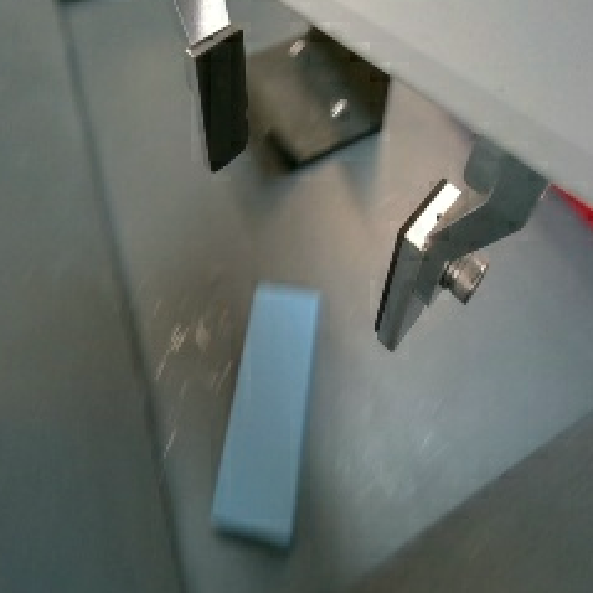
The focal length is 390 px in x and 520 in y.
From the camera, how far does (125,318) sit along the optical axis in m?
0.243

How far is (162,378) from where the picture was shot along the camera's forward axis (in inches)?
8.91

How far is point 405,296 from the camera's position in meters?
0.120

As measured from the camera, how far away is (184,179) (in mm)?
297

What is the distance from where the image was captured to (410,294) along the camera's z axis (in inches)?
4.66

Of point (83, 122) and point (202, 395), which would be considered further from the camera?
point (83, 122)

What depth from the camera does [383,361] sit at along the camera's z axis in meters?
0.234

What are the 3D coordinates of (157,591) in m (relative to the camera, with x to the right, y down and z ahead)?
(-0.060, 0.096, 0.164)

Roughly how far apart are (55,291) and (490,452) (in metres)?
0.245

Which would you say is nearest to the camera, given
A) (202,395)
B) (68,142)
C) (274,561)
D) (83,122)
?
(274,561)

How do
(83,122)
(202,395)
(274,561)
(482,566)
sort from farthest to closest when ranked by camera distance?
(83,122)
(202,395)
(274,561)
(482,566)

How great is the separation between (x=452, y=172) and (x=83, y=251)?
0.268 meters

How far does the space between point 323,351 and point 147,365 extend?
10.7 cm

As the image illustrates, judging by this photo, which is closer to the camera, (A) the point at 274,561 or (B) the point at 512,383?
(A) the point at 274,561

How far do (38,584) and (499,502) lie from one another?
0.197m

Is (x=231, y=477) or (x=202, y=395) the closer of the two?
(x=231, y=477)

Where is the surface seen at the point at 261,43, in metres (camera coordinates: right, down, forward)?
(-0.034, -0.187, 0.379)

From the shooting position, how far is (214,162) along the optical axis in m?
0.158

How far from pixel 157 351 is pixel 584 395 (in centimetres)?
25.1

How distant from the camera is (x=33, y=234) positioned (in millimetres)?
217

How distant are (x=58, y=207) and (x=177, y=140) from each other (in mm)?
108

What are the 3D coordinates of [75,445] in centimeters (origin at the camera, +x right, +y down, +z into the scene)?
(-10.0, 5.1, 17.1)

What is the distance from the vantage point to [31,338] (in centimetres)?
18.3
